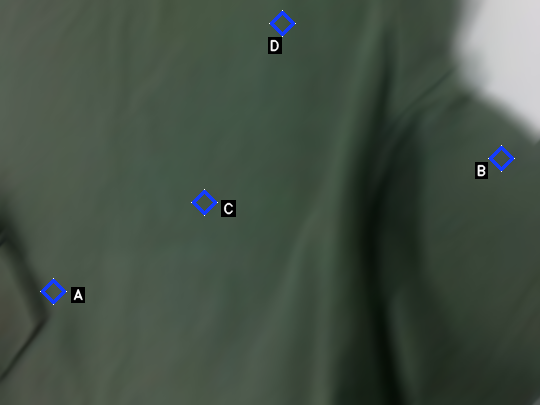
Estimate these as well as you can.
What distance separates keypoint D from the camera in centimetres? 29.3
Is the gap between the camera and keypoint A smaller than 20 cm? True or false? false
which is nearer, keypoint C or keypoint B keypoint B
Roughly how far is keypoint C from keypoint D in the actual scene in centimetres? 10.7
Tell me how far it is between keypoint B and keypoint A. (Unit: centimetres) 30.2
